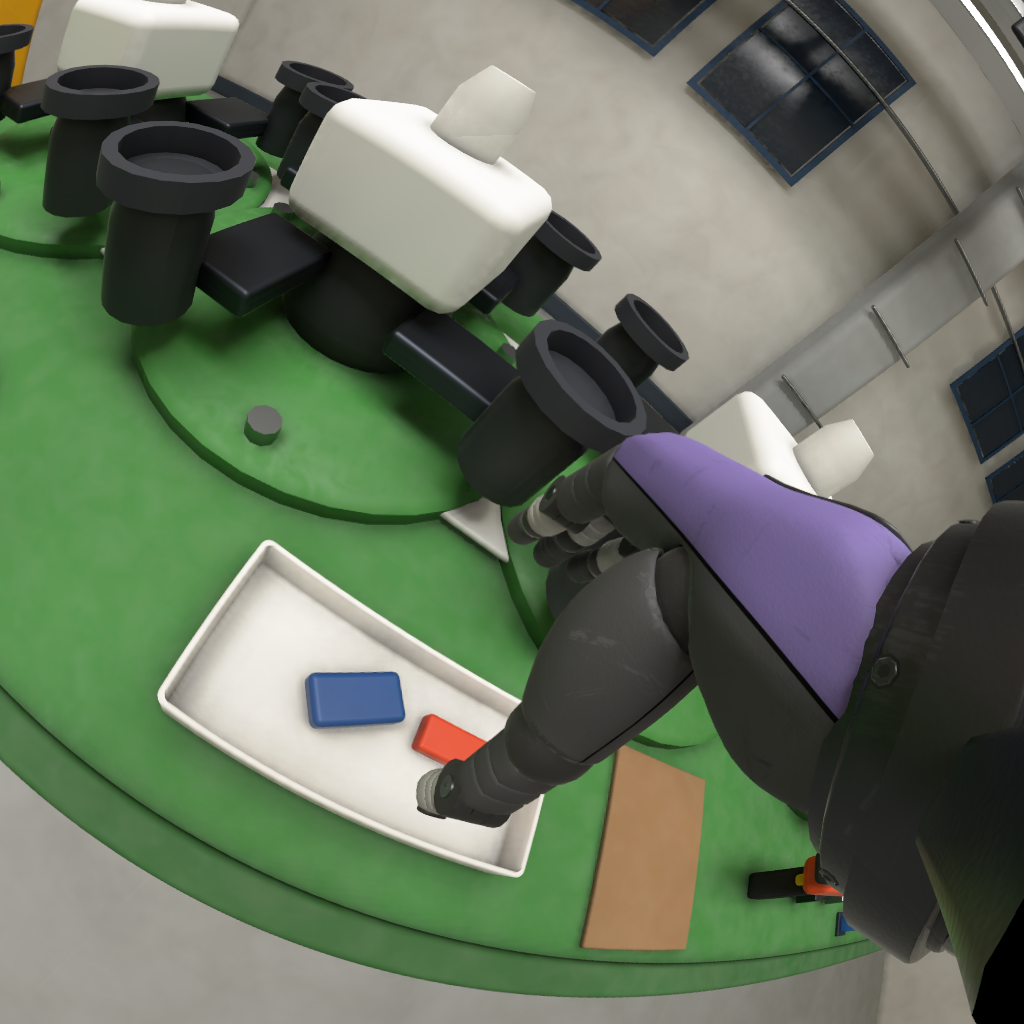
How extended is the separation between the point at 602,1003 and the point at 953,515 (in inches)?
196.56

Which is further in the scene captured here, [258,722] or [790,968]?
[790,968]

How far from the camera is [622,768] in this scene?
0.554 m

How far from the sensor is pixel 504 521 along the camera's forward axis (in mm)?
631

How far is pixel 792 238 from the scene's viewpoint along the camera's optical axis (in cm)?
249.6

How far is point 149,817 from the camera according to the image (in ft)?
0.780

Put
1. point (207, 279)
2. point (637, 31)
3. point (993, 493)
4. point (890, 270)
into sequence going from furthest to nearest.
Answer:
point (993, 493), point (890, 270), point (637, 31), point (207, 279)

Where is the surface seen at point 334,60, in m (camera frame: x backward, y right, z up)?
(-2.257, -1.319, 3.356)

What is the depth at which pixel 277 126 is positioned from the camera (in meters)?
0.589

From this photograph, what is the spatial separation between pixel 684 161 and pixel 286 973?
4150 millimetres

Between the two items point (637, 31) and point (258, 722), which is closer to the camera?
point (258, 722)

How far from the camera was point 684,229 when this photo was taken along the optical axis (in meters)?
2.708

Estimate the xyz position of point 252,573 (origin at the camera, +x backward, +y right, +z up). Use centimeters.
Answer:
(-40.5, -24.5, -5.8)

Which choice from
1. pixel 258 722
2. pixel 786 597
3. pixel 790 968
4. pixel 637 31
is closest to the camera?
pixel 786 597

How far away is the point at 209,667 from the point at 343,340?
400 millimetres

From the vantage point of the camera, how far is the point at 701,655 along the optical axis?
0.223 feet

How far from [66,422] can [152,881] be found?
1049 millimetres

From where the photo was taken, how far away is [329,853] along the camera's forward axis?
323 millimetres

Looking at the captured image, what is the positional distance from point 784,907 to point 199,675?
1043mm

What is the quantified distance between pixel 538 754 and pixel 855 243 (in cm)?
377.2

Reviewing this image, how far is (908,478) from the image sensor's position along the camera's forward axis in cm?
331.5

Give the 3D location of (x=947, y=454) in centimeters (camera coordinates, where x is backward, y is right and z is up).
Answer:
(-302.0, 389.9, 51.5)
